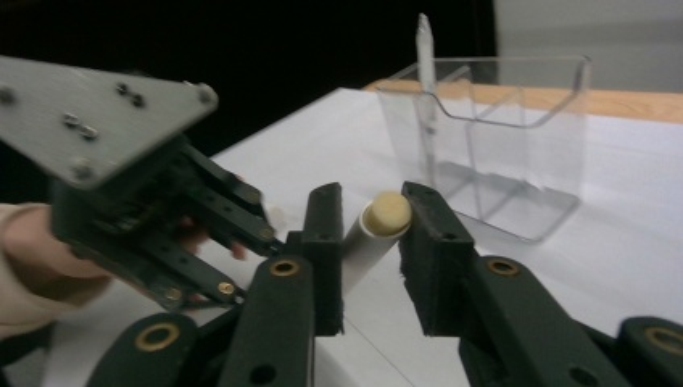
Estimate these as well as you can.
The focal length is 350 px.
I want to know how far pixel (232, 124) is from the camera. 112.1cm
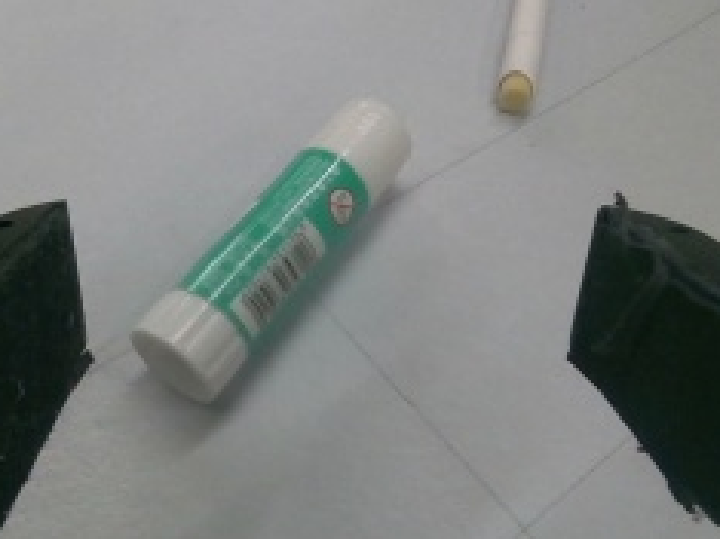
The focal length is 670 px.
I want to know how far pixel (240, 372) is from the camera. 16.7cm
